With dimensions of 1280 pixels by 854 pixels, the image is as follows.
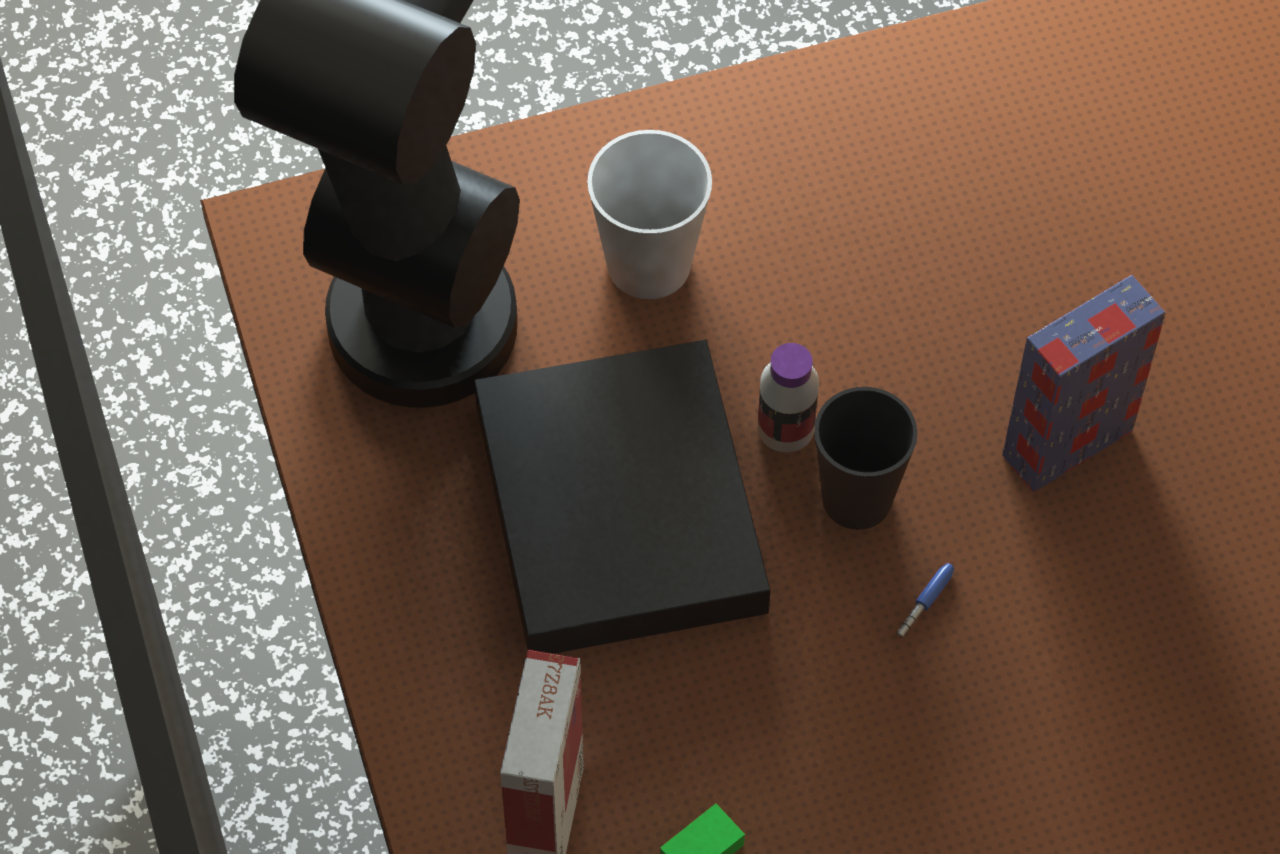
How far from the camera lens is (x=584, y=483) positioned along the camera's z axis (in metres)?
2.29

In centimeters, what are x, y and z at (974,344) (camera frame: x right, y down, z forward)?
(25.2, -6.2, 239.3)

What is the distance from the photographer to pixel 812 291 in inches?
95.10

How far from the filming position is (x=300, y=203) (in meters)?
2.45

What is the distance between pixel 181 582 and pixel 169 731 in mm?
1596

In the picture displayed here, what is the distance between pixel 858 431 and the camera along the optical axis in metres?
2.30

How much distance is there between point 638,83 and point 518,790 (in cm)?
171.7

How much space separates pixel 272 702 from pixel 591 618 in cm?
108.4

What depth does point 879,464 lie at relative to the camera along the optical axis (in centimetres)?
231.9

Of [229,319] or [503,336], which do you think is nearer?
[503,336]

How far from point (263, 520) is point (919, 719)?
1.27 meters

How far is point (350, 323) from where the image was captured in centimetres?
235.9

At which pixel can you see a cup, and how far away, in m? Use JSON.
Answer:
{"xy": [649, 199], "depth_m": 2.411}

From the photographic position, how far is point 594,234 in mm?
2441

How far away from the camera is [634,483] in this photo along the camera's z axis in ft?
7.51

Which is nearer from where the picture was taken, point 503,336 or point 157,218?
point 503,336

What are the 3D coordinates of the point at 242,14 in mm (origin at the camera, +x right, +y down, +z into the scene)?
(-462, -479, 3686)
